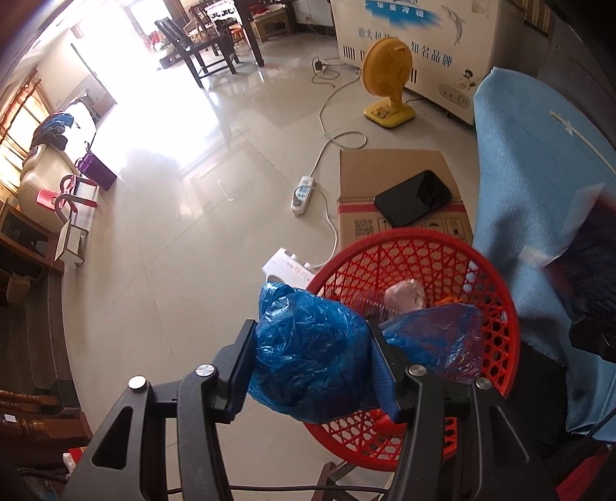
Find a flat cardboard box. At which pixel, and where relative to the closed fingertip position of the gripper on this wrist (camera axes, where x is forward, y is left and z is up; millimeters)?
(372, 173), offset (268, -120, 202)

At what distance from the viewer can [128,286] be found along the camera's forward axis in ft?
3.13

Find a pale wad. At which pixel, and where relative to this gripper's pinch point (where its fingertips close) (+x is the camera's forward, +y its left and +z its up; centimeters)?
[404,295], offset (14.7, -12.3, -0.4)

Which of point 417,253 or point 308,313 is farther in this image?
point 417,253

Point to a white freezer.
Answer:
[416, 34]

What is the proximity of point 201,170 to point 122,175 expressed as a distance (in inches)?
36.65

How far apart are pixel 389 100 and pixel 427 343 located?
1.26 meters

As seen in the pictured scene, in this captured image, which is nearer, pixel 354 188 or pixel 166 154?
pixel 354 188

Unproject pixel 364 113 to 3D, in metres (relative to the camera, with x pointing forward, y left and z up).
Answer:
(0.998, -0.290, 0.768)

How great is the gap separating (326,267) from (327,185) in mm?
774

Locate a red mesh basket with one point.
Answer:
(496, 308)

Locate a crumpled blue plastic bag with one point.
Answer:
(308, 347)

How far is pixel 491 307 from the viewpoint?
0.642 ft

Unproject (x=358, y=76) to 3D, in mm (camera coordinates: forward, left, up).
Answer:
(1207, -350, 1285)

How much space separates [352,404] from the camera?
0.09 meters

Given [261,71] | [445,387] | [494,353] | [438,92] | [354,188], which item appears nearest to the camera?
[445,387]

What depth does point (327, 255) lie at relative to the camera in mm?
822

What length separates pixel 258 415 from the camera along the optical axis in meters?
0.66

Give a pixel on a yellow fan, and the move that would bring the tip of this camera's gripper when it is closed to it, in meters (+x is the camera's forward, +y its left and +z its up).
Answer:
[389,77], offset (0.640, -0.371, 0.878)

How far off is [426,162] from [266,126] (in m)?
1.06

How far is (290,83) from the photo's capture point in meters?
1.30

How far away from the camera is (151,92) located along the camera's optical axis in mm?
2001

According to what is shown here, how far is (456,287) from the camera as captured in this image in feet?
0.78
